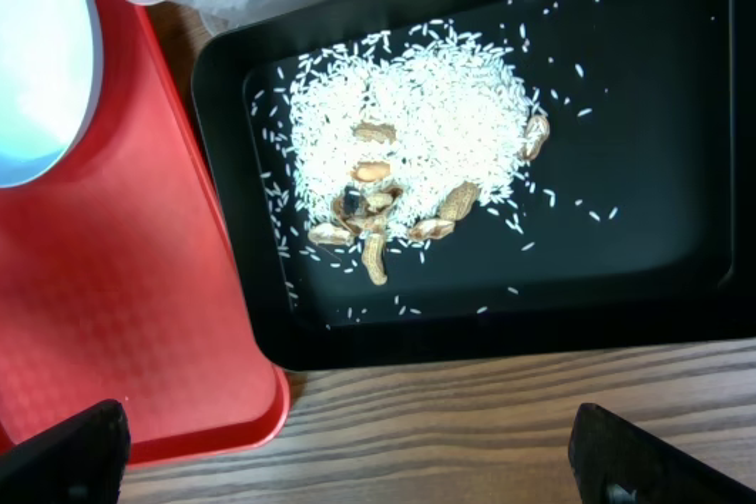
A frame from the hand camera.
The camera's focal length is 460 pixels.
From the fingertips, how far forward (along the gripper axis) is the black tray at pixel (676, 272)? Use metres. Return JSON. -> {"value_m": 0.147}
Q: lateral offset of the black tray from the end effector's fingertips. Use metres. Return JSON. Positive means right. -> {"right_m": 0.174}
